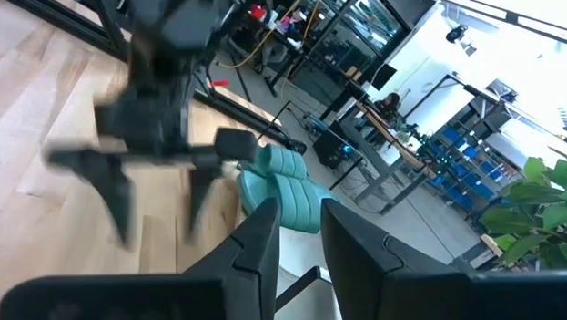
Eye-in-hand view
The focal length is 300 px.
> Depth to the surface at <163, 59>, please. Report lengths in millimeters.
225 millimeters
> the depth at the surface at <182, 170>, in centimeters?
50.2 centimeters
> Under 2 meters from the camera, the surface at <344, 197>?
nope
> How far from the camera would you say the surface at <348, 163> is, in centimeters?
422.4 centimeters
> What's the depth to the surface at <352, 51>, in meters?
4.801 meters
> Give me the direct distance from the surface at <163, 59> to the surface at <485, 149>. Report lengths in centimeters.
540.4 centimeters
